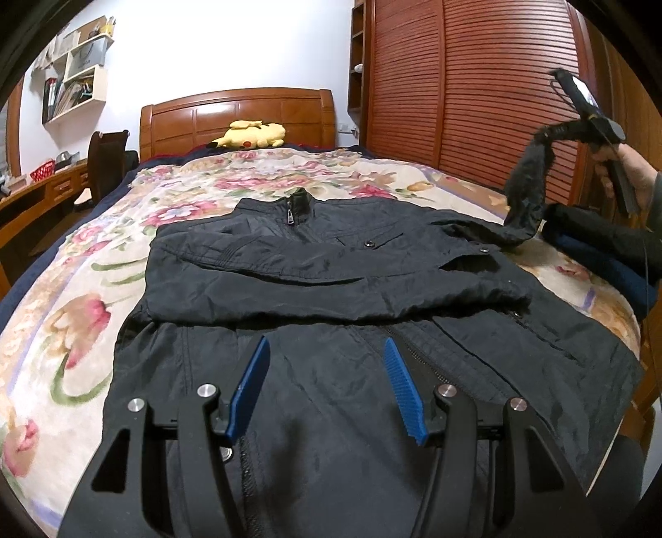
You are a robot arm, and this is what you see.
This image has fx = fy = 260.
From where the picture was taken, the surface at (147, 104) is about 115.9 cm away.
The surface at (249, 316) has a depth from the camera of 22.8 cm.
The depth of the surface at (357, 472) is 10.7 cm.
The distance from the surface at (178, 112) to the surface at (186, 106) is 6.8 cm.
